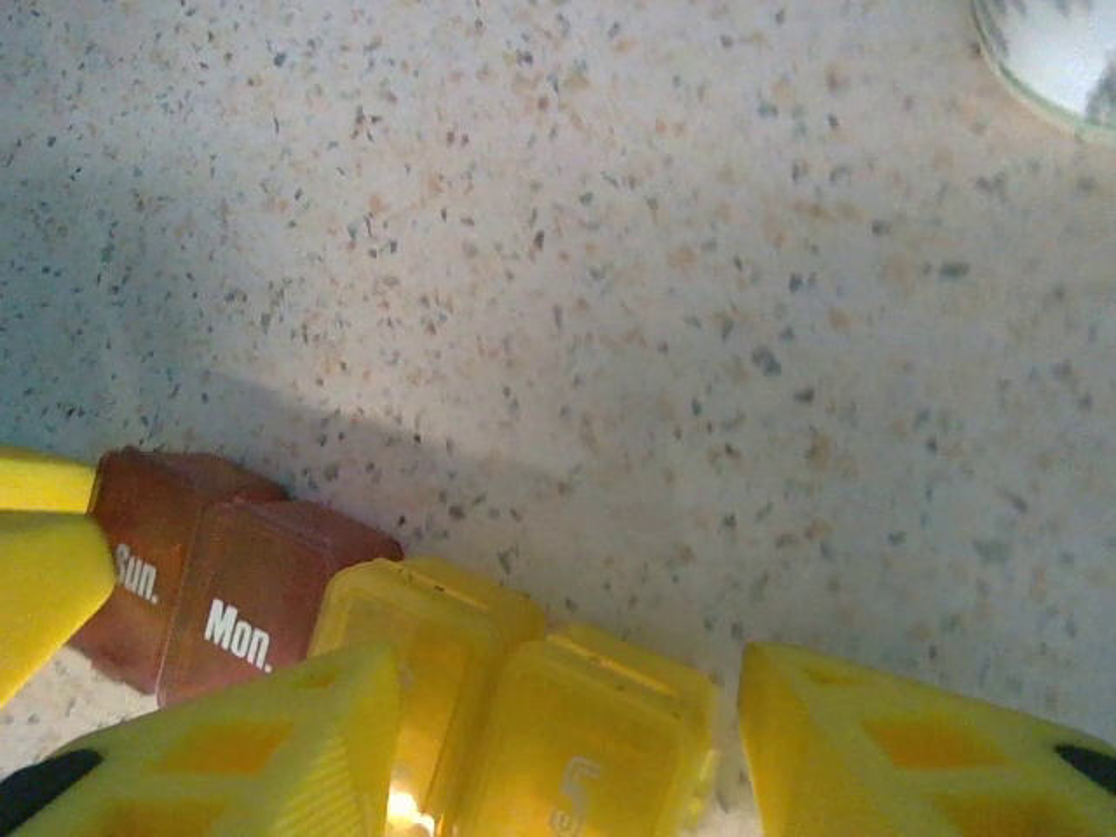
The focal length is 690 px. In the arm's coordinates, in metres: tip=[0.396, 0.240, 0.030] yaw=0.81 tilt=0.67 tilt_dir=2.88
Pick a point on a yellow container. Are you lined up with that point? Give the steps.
Yellow container: at (593, 733)
Where the gripper would land if it went straight down: (570, 679)
Gap right in the image ≈ 0.005 m
Gap up in the image ≈ -0.005 m
Image right, in the arm's axes = (cos(yaw), sin(yaw)) = (cos(0.81), sin(0.81)) = (0.689, 0.724)
Image up, in the arm's axes = (-sin(yaw), cos(yaw)) = (-0.724, 0.689)
Move = gap right × image right + gap up × image up = 0.005 × (0.689, 0.724) + (-0.005) × (-0.724, 0.689) = (0.007, 0.000) m
New position = tip + move = (0.396, 0.240) + (0.007, 0.000) = (0.403, 0.240) m
Distance to move = √(0.007² + 0.000²) = 0.007 m
Lined up (within 0.02 m)? 0.007 < 0.02, so yes
